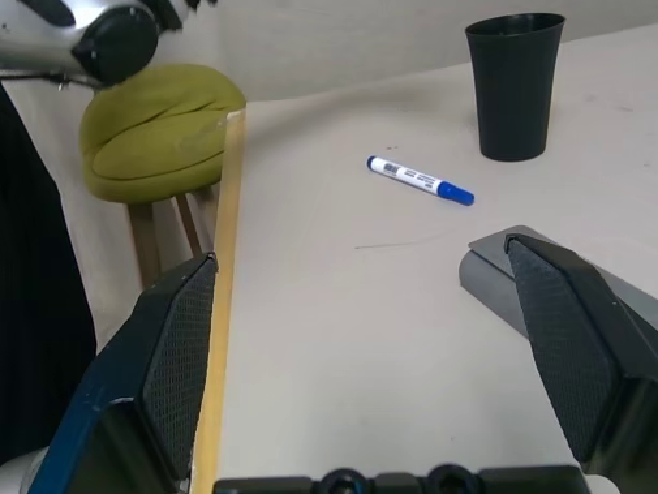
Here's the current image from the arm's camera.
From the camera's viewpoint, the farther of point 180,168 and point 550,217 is point 180,168.
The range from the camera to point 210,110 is 1047 mm.
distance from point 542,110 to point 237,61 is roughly 874 mm
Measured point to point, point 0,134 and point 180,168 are 327 mm apart.
